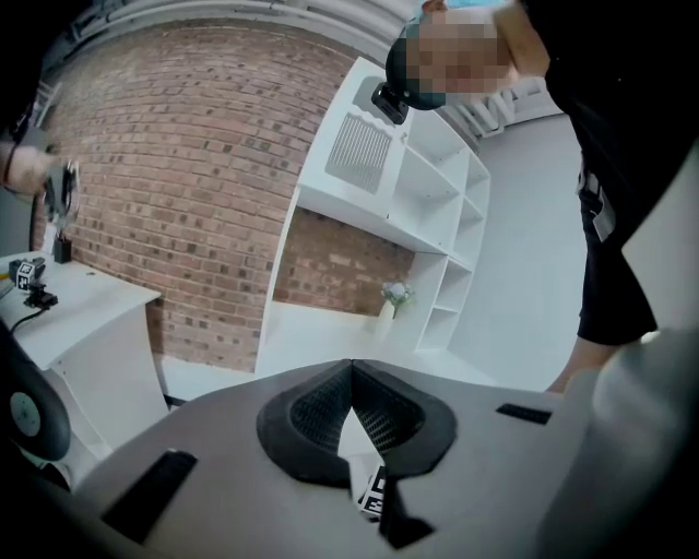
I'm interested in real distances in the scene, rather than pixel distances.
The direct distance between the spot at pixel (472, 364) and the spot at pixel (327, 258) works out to 98.0 cm.
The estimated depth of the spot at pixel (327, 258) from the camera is 80.7 cm.
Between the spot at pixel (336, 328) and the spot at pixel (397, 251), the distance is 56.0 cm.
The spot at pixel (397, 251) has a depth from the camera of 96.2 cm.
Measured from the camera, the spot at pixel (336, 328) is 79.5 cm away.
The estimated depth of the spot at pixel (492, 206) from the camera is 78.8 cm.
